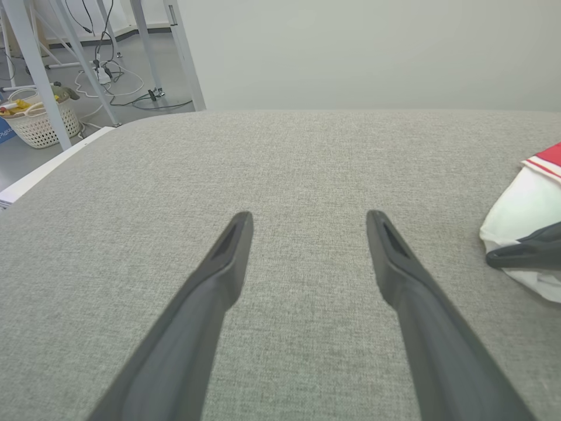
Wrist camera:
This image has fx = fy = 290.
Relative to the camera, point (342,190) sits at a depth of 21.9cm.
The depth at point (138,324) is 16.4cm.
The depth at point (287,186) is 23.1cm.
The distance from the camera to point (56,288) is 18.9cm.
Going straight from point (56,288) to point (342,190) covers 20.6cm.
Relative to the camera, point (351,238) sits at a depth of 18.6cm.
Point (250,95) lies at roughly 61.1cm from the camera.
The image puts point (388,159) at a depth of 24.3cm.
